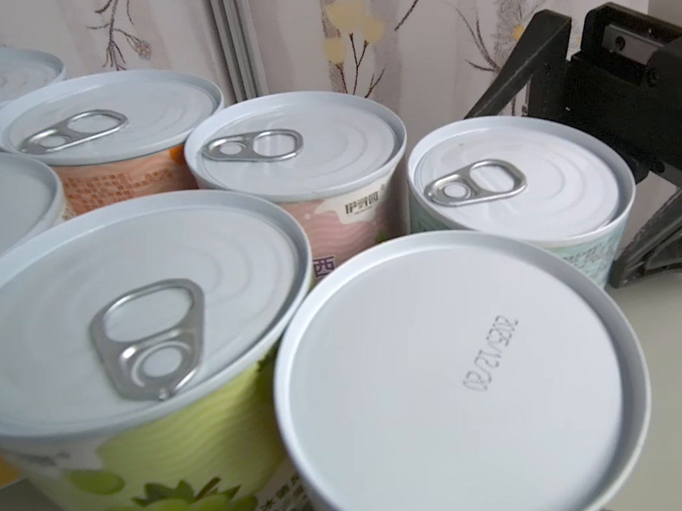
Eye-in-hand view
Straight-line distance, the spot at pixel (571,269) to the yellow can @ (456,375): 0.037 m.
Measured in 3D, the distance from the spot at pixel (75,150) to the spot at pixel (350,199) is 0.094 m.
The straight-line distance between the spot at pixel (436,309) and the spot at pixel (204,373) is 0.047 m.
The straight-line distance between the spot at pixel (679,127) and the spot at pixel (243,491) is 0.198 m.
